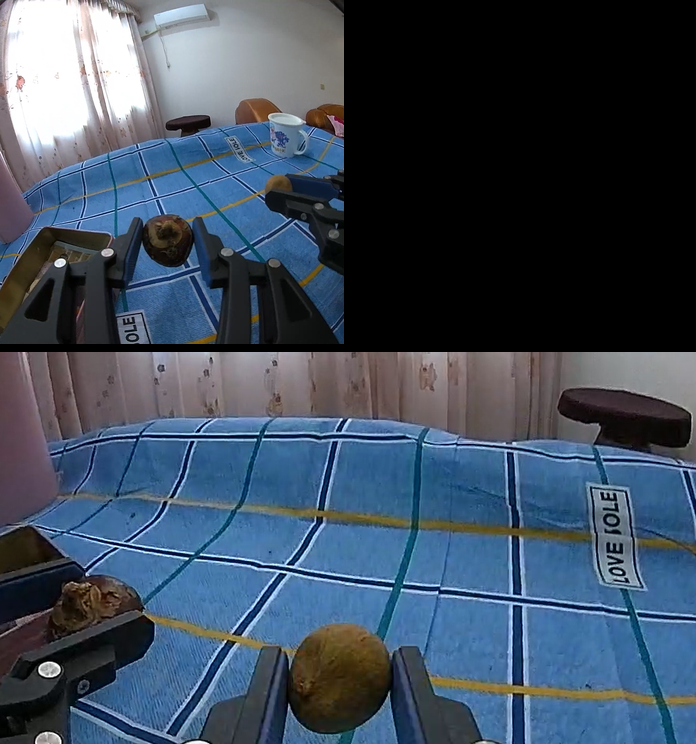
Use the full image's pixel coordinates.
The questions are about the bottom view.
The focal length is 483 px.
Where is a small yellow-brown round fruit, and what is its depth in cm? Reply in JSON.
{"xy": [340, 687], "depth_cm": 10.8}
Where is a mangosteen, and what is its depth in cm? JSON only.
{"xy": [95, 605], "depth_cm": 15.4}
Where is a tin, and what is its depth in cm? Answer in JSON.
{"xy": [8, 555], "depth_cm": 31.1}
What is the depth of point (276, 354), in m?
1.288
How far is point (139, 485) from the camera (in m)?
0.467
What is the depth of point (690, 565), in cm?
28.6
